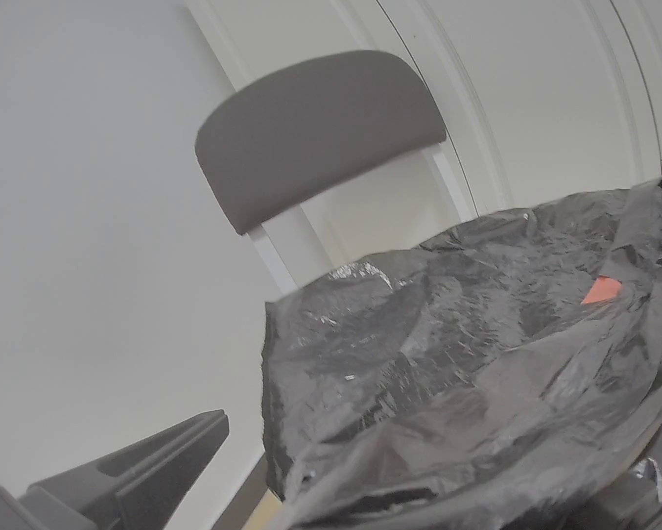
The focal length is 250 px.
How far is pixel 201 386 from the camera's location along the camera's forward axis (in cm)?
54.7

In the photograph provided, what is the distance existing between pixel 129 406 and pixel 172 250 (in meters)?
0.377

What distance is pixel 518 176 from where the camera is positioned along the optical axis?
0.397 meters

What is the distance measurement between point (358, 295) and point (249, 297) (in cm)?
51.7

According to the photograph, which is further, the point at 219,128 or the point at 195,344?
the point at 195,344

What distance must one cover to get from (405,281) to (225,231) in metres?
0.585

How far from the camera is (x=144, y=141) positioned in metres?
0.540

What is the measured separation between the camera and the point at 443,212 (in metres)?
0.503

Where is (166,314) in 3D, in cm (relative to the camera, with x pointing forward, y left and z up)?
(53.1, 39.0, -10.8)

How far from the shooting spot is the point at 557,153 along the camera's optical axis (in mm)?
339

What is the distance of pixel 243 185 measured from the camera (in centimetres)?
34.1

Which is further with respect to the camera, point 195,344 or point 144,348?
point 195,344

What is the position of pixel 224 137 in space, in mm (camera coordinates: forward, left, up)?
(332, 152, 185)

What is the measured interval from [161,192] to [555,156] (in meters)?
0.865

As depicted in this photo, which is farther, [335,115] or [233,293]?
[233,293]

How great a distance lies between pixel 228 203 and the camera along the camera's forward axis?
34.7 cm

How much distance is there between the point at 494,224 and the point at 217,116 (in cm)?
41.7

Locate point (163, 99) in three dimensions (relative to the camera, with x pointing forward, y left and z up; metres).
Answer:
(0.550, 0.447, 0.452)

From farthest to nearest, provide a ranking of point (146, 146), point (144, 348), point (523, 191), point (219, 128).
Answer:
point (146, 146)
point (144, 348)
point (523, 191)
point (219, 128)

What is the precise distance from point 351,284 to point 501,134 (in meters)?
0.392

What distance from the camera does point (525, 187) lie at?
0.399 metres

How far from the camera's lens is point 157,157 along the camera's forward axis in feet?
1.889

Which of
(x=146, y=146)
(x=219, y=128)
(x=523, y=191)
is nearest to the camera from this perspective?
(x=219, y=128)
